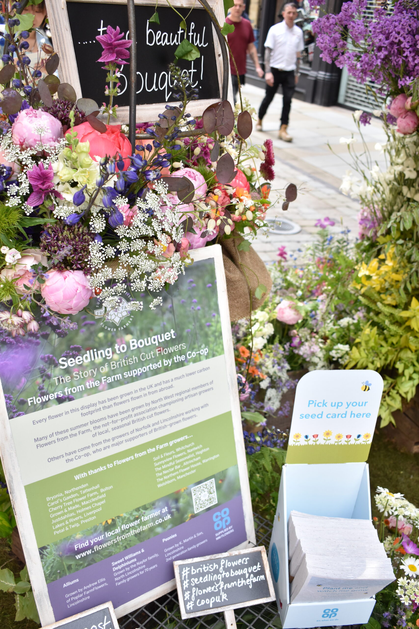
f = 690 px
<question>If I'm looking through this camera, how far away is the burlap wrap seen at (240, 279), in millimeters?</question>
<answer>1403 millimeters</answer>
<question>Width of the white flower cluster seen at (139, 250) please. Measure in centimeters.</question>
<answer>17.2 centimeters</answer>
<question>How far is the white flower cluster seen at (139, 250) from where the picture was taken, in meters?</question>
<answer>1.143 meters</answer>
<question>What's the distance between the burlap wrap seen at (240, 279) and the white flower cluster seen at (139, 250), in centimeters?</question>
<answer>31.8 centimeters</answer>
